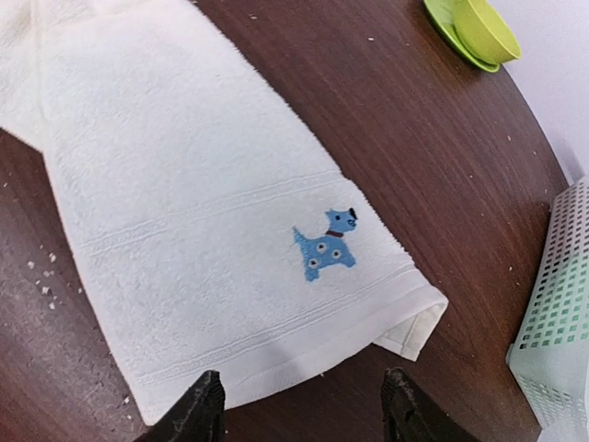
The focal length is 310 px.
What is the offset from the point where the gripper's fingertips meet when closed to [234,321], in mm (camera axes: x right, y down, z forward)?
(-35, -2, 61)

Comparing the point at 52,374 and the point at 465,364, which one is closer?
the point at 52,374

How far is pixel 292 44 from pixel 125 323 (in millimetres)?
213

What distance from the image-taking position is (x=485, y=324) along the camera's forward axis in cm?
23.5

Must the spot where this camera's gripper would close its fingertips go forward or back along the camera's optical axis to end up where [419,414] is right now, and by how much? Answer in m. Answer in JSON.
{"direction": "back", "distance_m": 0.030}

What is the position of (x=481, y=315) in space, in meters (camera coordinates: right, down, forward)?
(0.161, 0.085, 0.235)

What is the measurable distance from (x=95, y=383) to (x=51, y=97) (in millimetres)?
157

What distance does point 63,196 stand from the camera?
12.8 cm

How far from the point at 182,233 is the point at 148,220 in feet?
0.062

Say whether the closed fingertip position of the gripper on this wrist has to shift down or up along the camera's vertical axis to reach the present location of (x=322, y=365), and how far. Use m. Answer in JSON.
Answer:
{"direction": "down", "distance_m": 0.030}

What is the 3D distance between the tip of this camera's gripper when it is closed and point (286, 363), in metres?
0.072

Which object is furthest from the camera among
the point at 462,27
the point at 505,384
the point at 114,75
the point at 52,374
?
the point at 462,27

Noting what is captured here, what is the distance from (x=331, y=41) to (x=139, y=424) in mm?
292

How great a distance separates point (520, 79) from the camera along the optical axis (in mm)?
387

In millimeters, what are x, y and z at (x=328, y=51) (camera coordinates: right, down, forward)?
(23, -133, 223)

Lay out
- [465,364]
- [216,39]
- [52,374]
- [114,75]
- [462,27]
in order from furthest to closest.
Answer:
1. [462,27]
2. [465,364]
3. [216,39]
4. [114,75]
5. [52,374]

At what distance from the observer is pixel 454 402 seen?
0.668 ft

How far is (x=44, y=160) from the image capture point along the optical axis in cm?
12.6

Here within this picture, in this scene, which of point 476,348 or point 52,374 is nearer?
point 52,374

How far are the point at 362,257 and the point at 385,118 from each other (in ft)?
0.371

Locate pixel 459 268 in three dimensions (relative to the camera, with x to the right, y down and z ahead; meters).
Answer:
(0.132, 0.041, 0.231)

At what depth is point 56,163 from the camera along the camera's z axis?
0.423 ft

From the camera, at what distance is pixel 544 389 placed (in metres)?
0.192

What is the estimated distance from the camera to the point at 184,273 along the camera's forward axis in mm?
148

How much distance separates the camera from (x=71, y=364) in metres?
0.113

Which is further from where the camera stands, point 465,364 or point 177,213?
point 465,364

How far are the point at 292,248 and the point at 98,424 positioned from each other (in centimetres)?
14.6
